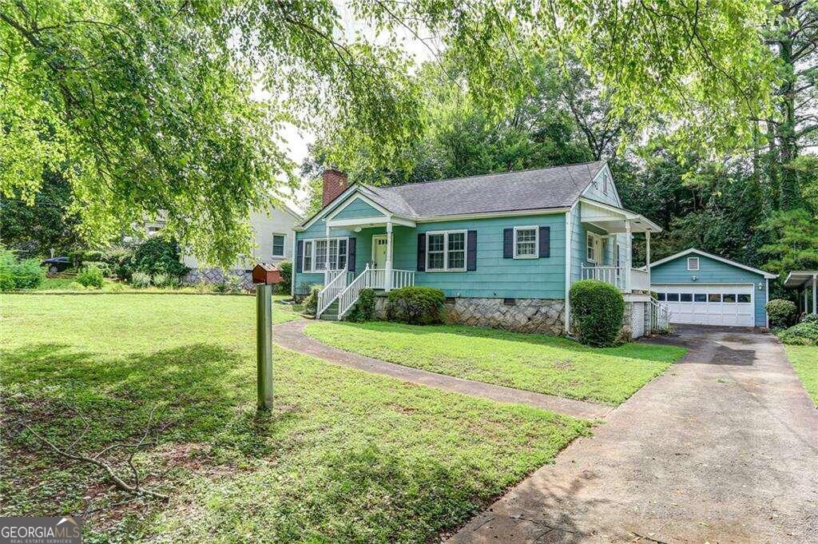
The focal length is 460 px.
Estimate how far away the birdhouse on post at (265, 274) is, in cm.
512.1
